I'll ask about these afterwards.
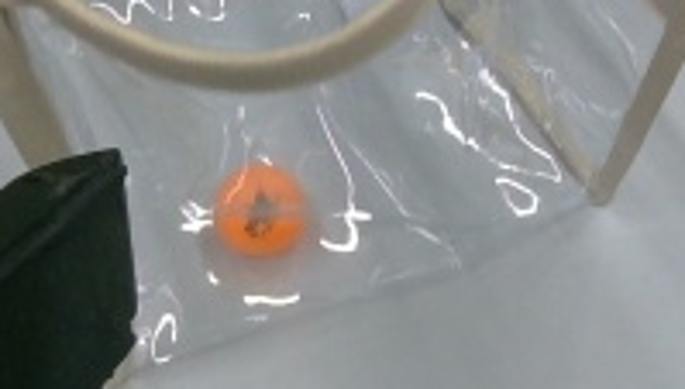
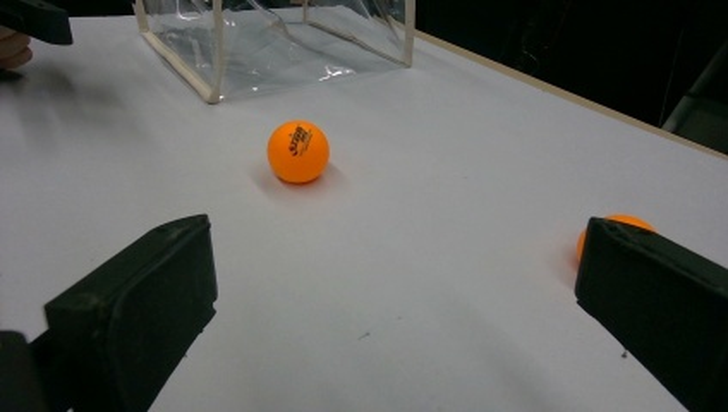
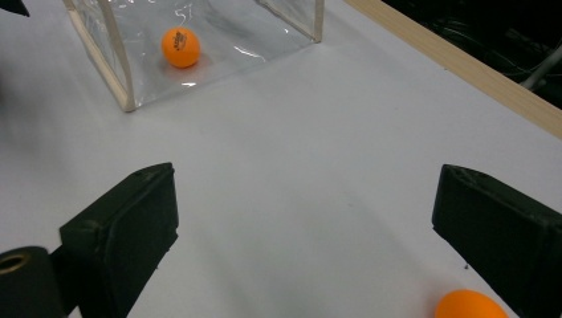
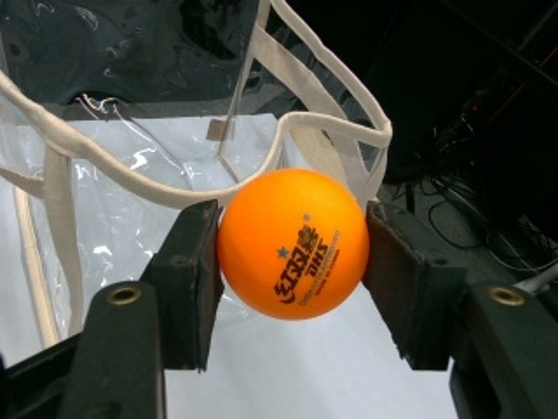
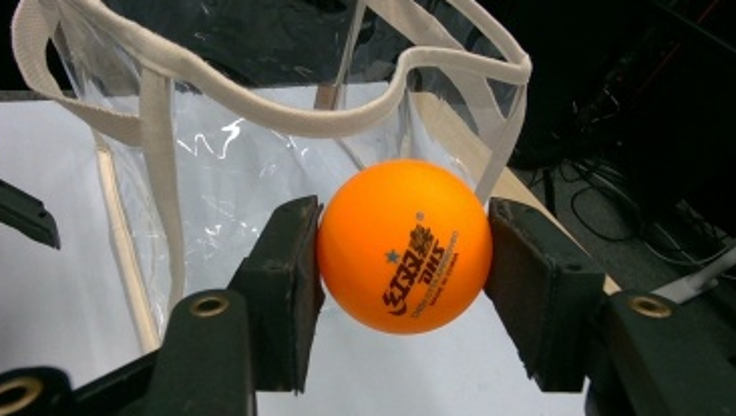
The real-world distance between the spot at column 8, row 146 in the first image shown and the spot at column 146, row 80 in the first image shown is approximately seven centimetres.
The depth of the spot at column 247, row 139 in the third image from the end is twenty-seven centimetres.
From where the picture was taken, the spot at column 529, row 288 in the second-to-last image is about one hundred forty-eight centimetres away.
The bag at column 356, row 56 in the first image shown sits fourteen centimetres from the camera.
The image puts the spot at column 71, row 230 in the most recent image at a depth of thirty-two centimetres.
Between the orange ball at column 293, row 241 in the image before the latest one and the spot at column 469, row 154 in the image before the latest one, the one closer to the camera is the orange ball at column 293, row 241 in the image before the latest one.
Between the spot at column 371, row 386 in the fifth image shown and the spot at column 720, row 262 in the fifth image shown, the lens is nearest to the spot at column 371, row 386 in the fifth image shown.
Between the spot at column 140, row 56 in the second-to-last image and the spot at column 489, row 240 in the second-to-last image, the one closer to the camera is the spot at column 140, row 56 in the second-to-last image.
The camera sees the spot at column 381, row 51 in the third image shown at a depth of thirty-seven centimetres.
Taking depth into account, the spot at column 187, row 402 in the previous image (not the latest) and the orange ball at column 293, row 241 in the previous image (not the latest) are twenty-five centimetres apart.
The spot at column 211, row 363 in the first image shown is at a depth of thirty-two centimetres.
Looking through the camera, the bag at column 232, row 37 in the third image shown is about thirty-six centimetres away.
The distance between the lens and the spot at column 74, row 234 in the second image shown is twenty centimetres.
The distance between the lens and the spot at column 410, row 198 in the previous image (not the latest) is one hundred sixty-eight centimetres.
